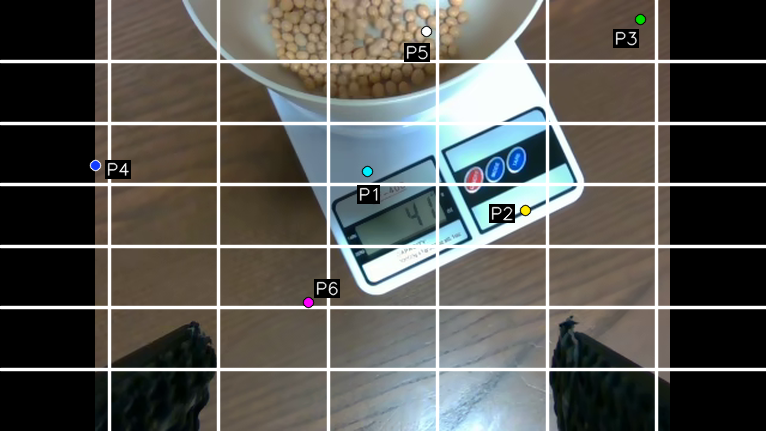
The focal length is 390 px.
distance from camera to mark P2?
9.2 inches
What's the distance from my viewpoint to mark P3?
10.4 inches
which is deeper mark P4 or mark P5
mark P4
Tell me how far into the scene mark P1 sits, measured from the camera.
9.1 inches
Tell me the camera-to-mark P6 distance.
9.6 inches
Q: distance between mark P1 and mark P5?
3.4 inches
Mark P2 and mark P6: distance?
5.7 inches
